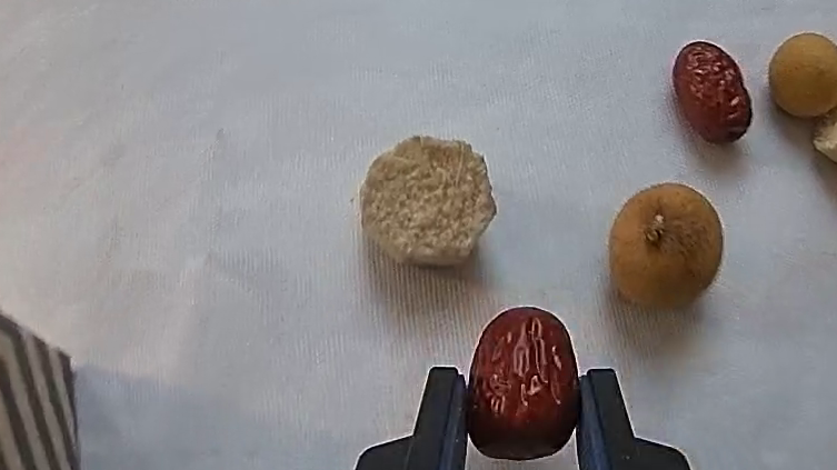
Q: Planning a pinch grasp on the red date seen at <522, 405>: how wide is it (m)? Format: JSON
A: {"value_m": 0.019}
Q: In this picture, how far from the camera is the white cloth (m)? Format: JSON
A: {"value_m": 0.170}
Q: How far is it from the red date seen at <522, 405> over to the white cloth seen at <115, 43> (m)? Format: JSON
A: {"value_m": 0.156}
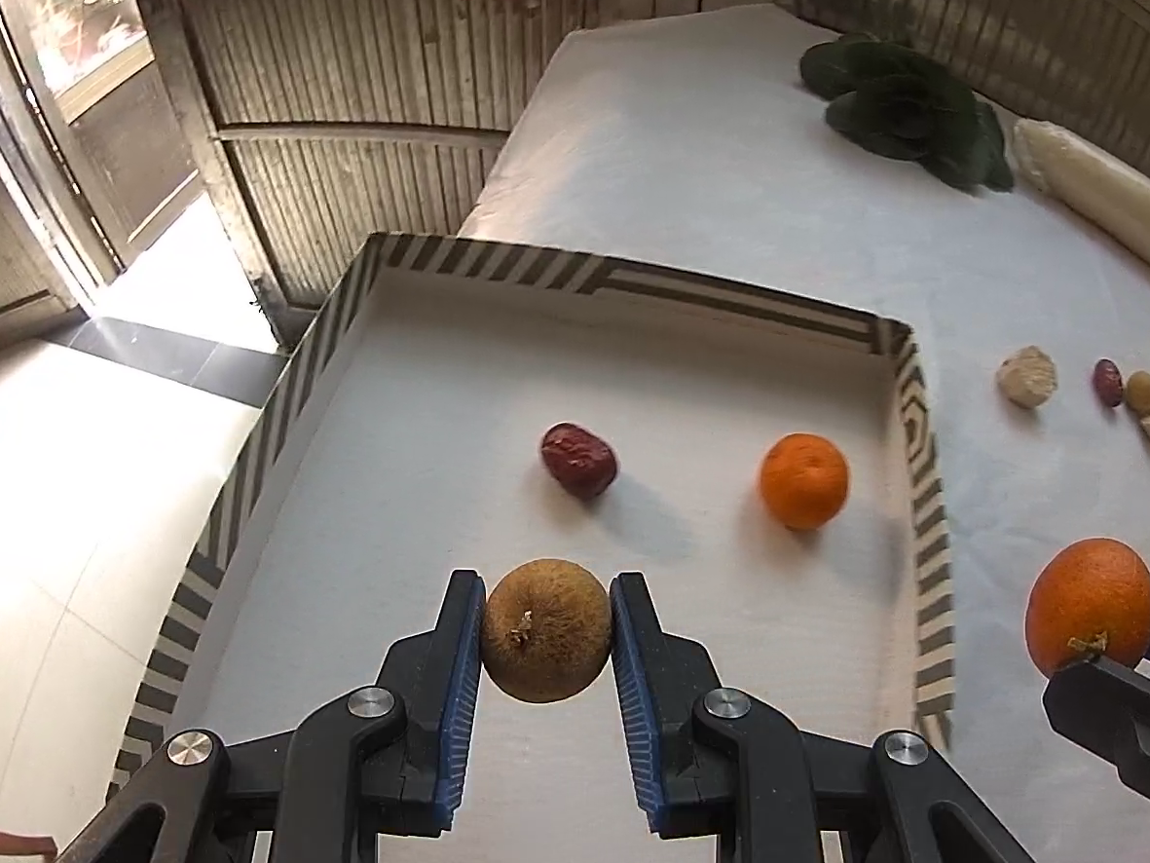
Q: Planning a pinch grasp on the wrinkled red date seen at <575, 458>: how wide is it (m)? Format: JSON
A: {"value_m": 0.027}
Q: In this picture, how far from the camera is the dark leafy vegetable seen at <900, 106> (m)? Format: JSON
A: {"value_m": 0.326}
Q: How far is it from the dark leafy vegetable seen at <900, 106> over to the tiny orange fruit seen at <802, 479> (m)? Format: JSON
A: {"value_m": 0.346}
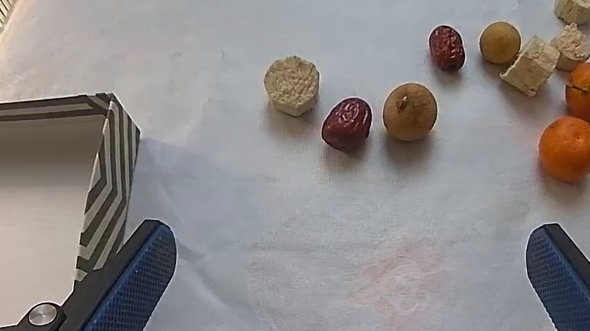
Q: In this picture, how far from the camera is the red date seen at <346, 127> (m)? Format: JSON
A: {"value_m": 0.196}
